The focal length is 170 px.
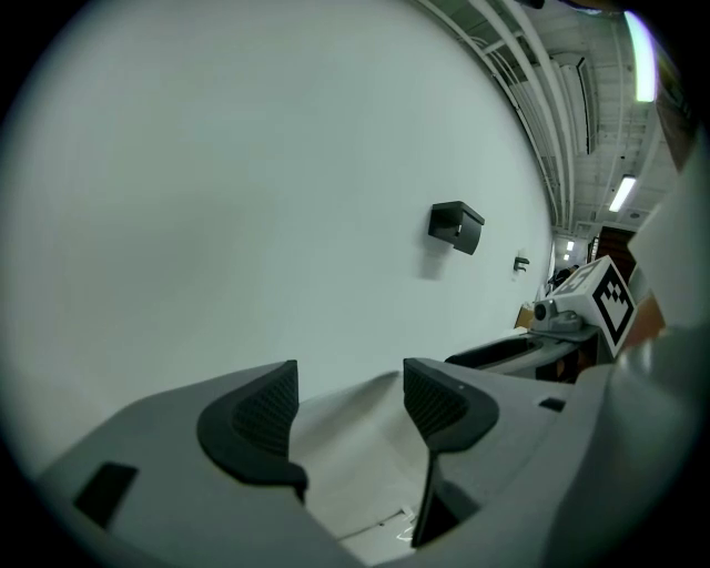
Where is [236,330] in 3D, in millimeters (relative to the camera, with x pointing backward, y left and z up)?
(-321, 262, -109)

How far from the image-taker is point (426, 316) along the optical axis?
583 mm

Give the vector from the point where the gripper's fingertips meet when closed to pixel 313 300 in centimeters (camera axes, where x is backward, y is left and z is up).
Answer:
(-27.4, 10.4, 0.9)

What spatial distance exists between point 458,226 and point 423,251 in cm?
12.9

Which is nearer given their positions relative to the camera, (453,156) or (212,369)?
(212,369)

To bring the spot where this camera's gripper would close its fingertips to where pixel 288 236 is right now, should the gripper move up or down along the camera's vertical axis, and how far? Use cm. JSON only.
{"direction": "up", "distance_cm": 14.6}

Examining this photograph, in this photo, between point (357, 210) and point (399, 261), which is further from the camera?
point (399, 261)

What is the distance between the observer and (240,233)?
285 mm

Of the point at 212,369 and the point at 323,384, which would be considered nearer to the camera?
the point at 212,369

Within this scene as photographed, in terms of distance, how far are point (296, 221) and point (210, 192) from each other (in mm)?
186

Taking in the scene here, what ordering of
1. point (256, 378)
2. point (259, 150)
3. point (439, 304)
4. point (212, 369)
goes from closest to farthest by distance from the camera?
point (256, 378)
point (259, 150)
point (212, 369)
point (439, 304)

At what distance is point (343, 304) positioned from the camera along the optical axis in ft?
1.382

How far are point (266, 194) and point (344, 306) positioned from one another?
0.311 m

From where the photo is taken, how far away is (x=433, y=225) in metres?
0.481

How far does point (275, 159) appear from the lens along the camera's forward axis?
27.6 centimetres

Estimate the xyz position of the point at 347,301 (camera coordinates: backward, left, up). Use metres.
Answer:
(-0.424, 0.017, -0.051)

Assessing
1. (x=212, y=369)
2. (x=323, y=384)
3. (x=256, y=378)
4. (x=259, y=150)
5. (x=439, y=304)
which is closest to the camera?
(x=256, y=378)

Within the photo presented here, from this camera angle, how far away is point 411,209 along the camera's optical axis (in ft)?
1.453

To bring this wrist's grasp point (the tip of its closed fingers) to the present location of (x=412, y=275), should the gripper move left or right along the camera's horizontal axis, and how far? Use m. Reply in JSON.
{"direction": "right", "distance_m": 0.170}

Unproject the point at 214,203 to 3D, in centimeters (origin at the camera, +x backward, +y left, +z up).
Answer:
(-24.9, 26.9, 15.0)

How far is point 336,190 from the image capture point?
0.346 m

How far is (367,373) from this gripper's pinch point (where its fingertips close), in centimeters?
48.6

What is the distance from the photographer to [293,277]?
353 mm

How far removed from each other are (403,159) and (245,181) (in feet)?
1.305

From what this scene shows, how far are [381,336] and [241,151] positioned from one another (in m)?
0.589

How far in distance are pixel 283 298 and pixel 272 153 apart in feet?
1.016

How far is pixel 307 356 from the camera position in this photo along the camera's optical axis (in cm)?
41.2
